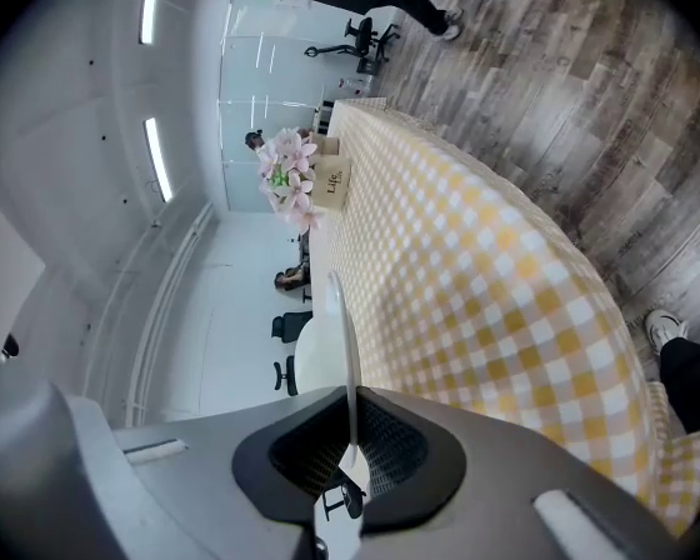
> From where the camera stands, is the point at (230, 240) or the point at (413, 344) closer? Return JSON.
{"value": "point at (413, 344)"}
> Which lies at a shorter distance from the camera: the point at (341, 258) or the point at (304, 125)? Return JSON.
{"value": "point at (341, 258)"}
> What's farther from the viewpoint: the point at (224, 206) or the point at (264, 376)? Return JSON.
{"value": "point at (224, 206)"}
